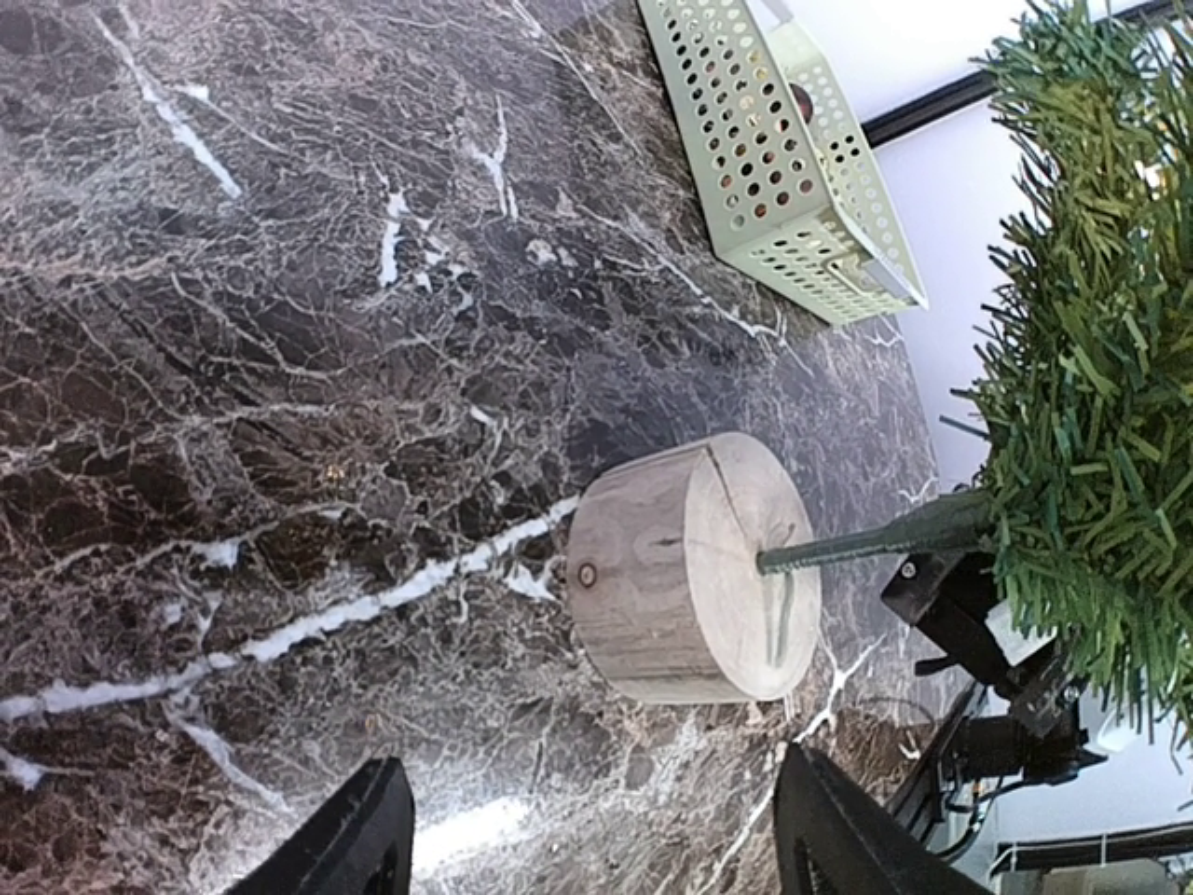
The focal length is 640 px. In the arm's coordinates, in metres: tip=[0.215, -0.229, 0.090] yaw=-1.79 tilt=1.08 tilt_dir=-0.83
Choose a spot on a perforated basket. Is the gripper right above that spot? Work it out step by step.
Perforated basket: pixel (783, 150)
Spot straight below the gripper: (363, 748)
Gap right in the image: about 0.171 m
Gap up in the image: about 0.291 m
Image right, in the arm's axes = (cos(yaw), sin(yaw)) = (cos(-1.79), sin(-1.79)) = (-0.217, -0.976)
Image up, in the arm's axes = (-sin(yaw), cos(yaw)) = (0.976, -0.217)
Move = gap right * image right + gap up * image up = 0.171 * (-0.217, -0.976) + 0.291 * (0.976, -0.217) = (0.247, -0.230) m
Target = tip + move = (0.215, -0.229) + (0.247, -0.230) = (0.462, -0.459) m
Distance to move = sqrt(0.247^2 + (-0.230)^2) = 0.338 m
Lined up (within 0.02 m)? 0.338 >= 0.02, so no
